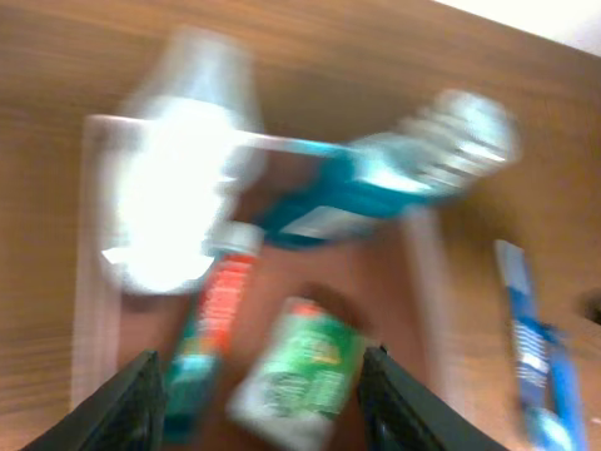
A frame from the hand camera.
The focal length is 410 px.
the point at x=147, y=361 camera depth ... 3.3 in.
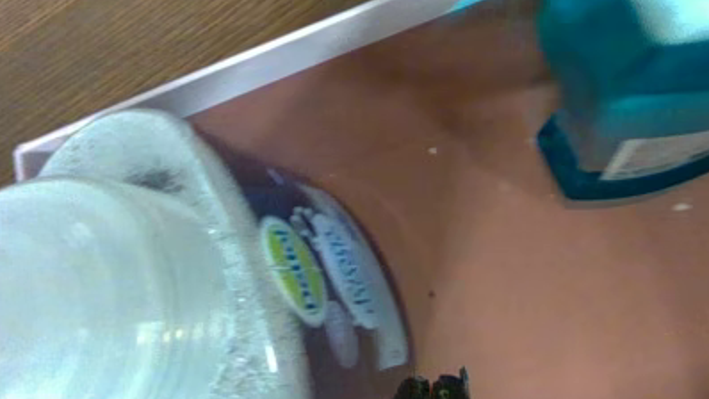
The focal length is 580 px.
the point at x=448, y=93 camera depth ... 8.0 in.
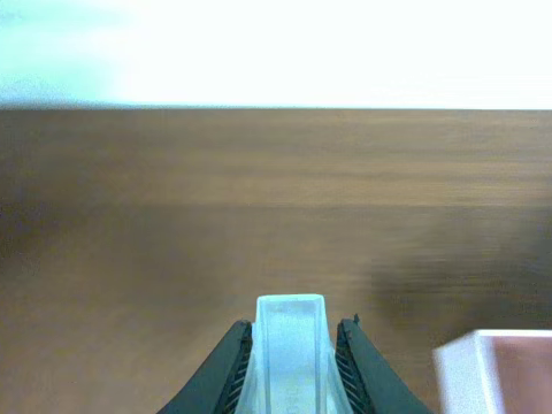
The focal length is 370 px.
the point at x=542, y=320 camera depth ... 13.3 in.
